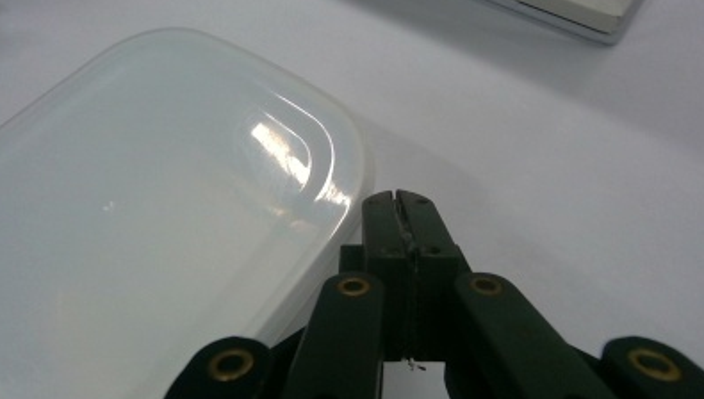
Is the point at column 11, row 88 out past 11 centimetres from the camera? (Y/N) Y.
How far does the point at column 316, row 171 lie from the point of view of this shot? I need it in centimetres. Approximately 17.7 centimetres.
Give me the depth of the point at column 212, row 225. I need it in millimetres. Approximately 172 millimetres.
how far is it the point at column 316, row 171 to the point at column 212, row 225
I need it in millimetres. Approximately 51 millimetres.
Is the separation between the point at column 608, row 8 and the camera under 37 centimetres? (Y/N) Y.
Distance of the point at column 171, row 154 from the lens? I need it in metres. Approximately 0.194 metres.
